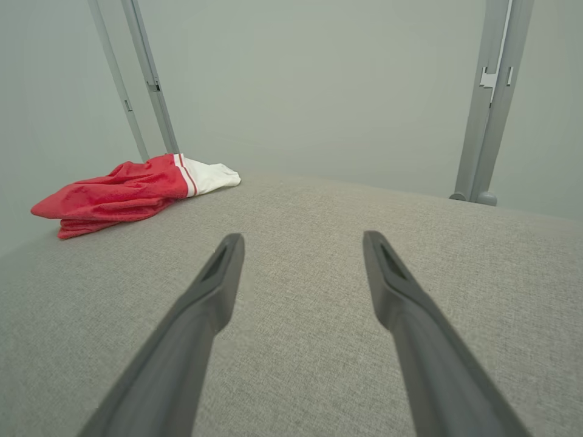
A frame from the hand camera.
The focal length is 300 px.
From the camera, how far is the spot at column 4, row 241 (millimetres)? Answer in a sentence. I'd estimate 763 millimetres.
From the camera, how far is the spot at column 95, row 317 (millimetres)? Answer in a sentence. I'd estimate 283 millimetres.
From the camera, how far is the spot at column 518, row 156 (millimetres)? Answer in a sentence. I'd estimate 607 millimetres.
